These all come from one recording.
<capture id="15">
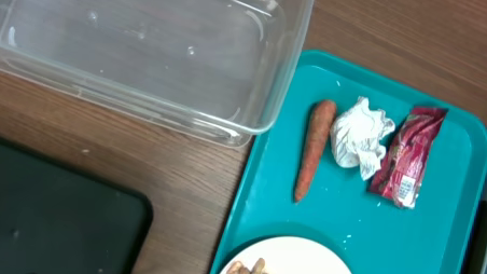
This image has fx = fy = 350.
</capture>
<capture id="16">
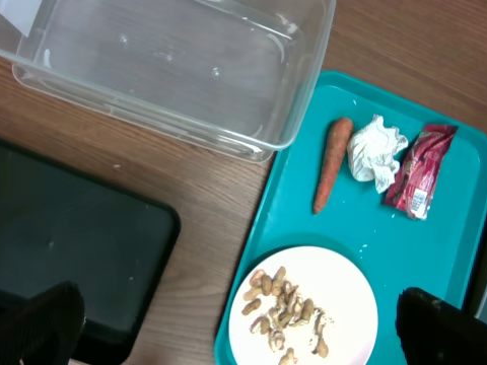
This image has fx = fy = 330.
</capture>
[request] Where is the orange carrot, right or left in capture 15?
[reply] right
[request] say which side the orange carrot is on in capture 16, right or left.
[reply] right
